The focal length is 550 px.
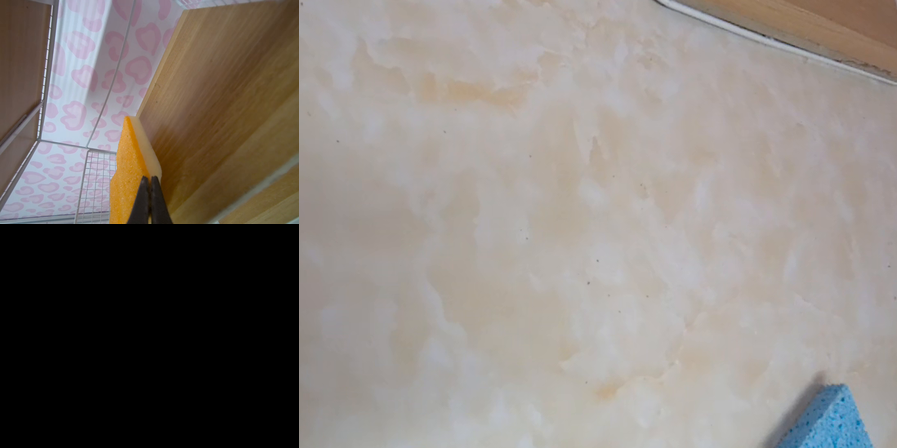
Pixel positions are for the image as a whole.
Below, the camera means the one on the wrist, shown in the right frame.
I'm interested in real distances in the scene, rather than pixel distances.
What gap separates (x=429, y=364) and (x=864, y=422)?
30.1 cm

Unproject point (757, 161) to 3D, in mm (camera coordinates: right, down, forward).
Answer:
(98, -34, 353)

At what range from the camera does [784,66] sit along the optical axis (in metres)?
0.398

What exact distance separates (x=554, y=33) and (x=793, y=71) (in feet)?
0.675

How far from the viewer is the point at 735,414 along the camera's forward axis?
0.288 m

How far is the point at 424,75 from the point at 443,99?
0.011 metres

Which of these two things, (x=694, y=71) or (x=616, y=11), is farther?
(x=694, y=71)

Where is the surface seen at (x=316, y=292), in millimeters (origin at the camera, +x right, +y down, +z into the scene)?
(-95, 22, 177)

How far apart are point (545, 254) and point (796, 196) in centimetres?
20.6

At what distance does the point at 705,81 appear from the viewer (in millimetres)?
338

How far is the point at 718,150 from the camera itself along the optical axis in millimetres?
330

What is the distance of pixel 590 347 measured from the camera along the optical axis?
0.241m

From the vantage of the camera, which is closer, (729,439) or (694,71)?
(729,439)

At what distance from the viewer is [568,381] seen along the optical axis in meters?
0.229

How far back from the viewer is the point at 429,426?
0.189m

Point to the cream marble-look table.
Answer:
(521, 211)

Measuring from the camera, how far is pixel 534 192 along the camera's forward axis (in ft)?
0.792

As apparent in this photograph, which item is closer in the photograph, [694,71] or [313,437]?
[313,437]
